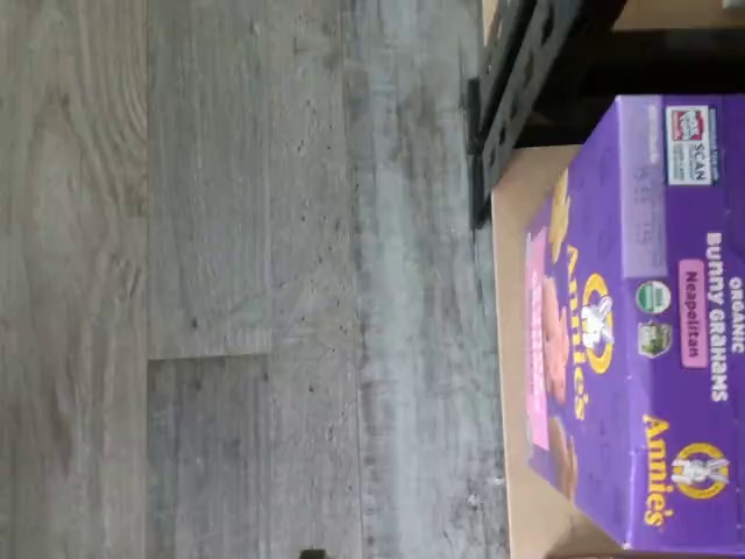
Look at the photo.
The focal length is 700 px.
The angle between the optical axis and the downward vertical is 10°.
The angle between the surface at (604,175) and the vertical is 1°.
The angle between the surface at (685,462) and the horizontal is 3°.
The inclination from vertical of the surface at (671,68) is 42°.
